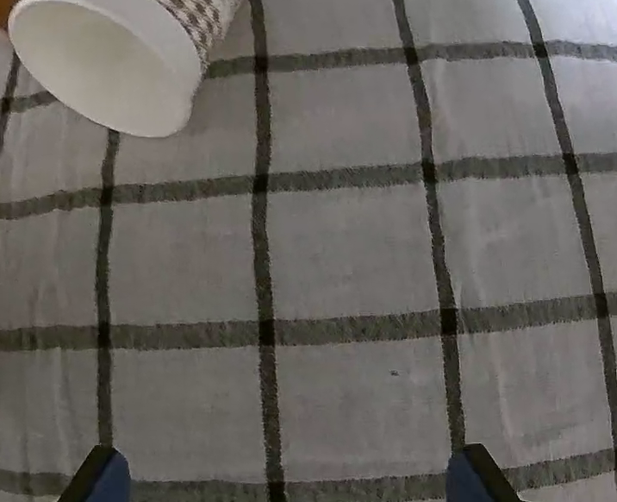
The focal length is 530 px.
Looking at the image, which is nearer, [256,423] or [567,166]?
[256,423]

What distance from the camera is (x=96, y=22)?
0.15 metres

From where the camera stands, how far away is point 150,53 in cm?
14.7

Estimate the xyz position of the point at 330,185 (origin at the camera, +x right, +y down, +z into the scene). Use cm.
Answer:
(0.8, -2.3, 18.5)

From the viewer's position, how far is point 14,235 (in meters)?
0.19

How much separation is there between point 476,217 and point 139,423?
0.14 metres

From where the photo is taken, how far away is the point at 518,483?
152mm

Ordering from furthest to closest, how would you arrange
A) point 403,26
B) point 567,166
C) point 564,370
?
point 403,26 → point 567,166 → point 564,370

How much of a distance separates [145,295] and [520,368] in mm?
129

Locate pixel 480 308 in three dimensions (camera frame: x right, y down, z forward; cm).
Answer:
(5.7, 1.8, 16.9)

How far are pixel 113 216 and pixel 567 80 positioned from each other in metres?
0.19

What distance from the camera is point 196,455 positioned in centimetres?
16.0

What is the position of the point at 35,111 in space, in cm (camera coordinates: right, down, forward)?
(-11.6, -6.3, 20.3)

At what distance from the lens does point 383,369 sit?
16.6 cm

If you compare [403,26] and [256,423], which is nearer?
[256,423]

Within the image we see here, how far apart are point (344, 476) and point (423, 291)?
0.07m

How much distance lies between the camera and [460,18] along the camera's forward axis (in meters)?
0.20

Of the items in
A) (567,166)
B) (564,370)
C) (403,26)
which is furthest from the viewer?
(403,26)

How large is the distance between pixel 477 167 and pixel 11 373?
187 millimetres

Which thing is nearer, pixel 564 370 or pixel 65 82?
pixel 564 370

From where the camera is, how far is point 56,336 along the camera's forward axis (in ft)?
0.57

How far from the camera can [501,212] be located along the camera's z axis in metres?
0.18
